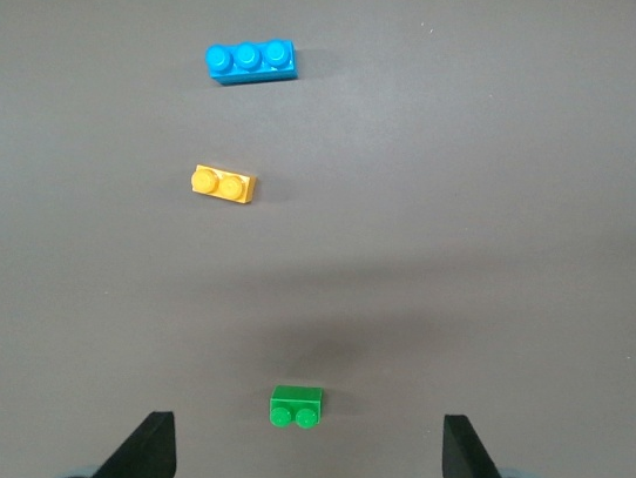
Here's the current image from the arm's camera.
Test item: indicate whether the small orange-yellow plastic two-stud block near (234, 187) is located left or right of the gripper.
left
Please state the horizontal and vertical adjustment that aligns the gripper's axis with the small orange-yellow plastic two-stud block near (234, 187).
left by 11.0 cm, up by 10.4 cm
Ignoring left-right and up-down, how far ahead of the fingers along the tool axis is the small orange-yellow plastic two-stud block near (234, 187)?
35.8 cm
